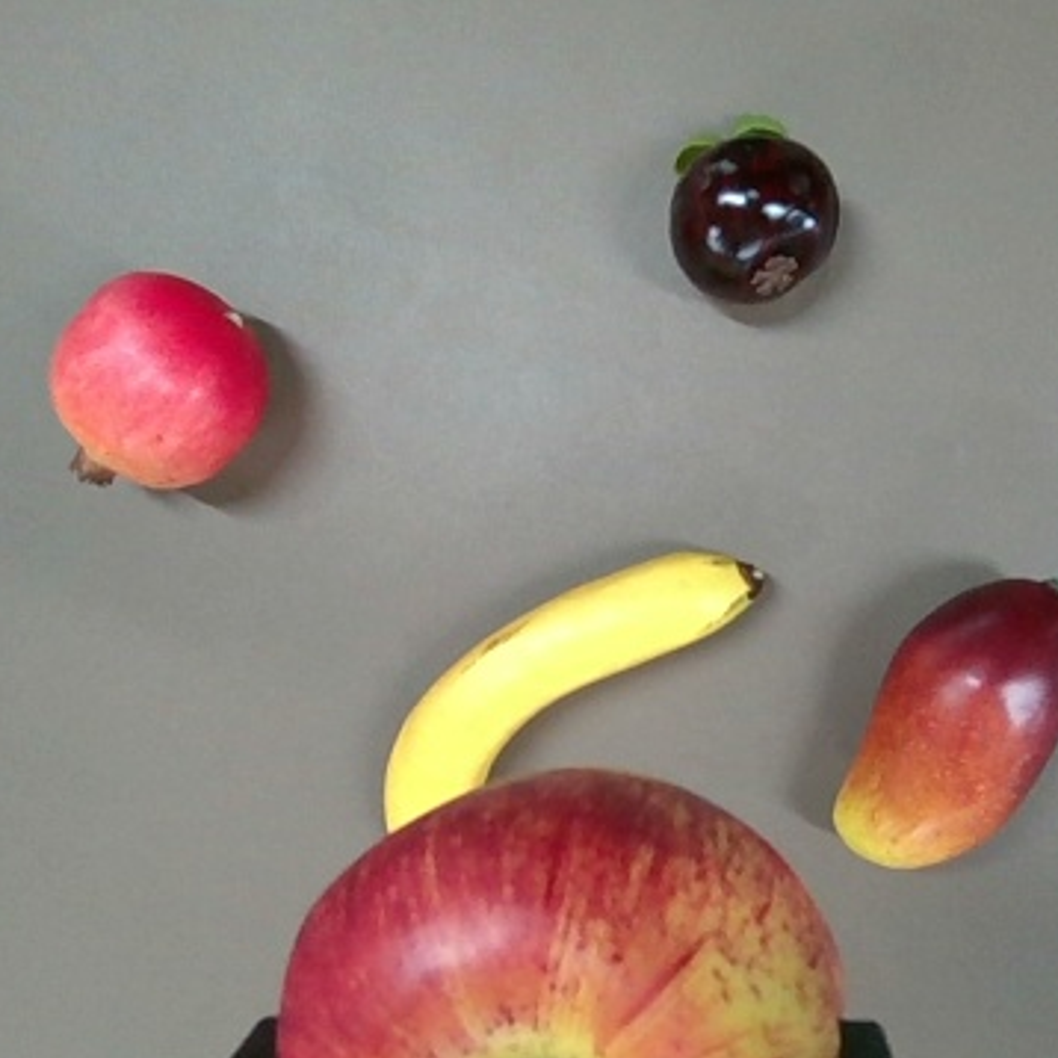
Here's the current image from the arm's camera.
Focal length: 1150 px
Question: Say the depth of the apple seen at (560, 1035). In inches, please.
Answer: Around 5.0 inches

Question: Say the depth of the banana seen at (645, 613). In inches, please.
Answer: Around 17.0 inches

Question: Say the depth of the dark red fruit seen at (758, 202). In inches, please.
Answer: Around 15.7 inches

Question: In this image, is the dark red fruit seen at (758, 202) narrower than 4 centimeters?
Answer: No

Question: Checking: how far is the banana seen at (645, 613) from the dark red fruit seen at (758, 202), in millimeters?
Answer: Around 151 millimeters

